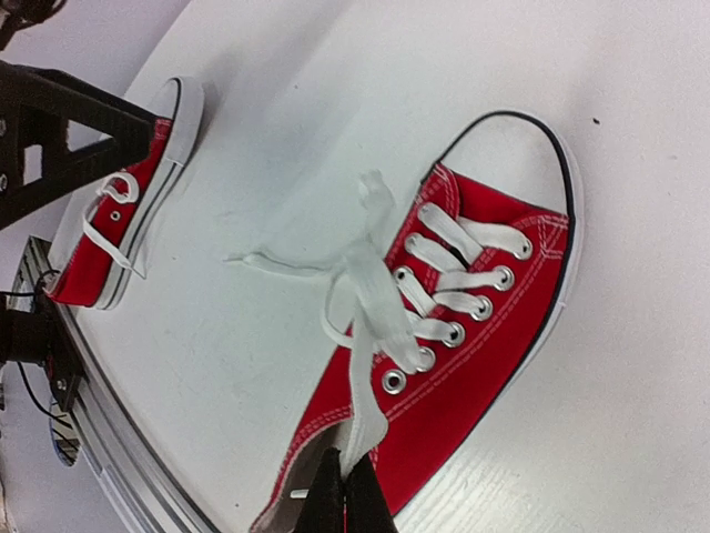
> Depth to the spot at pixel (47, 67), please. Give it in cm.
35.7 cm.
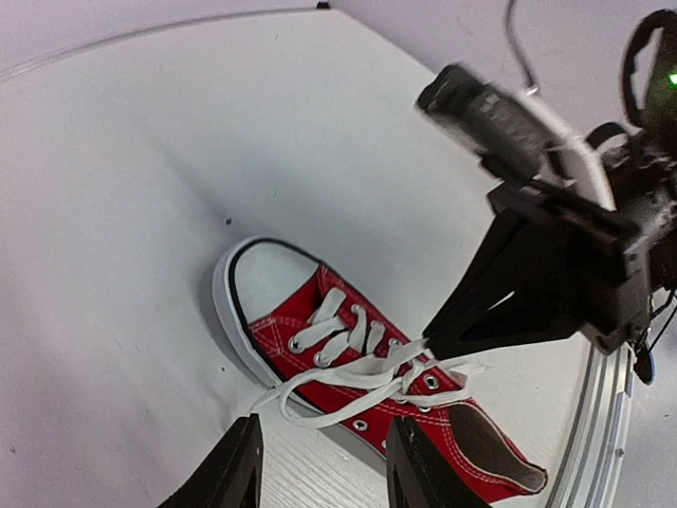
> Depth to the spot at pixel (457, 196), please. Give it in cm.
40.7 cm.
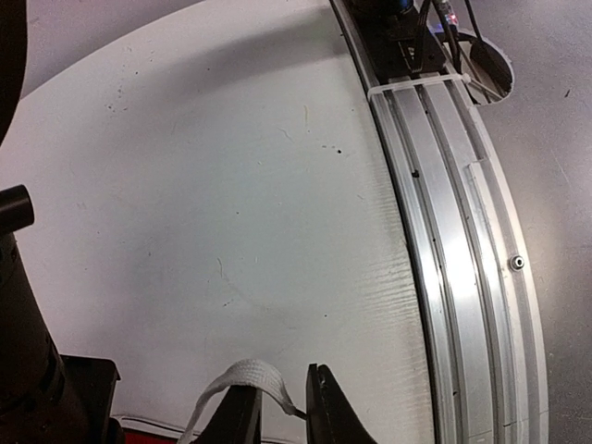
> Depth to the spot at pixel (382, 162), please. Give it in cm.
24.7 cm.
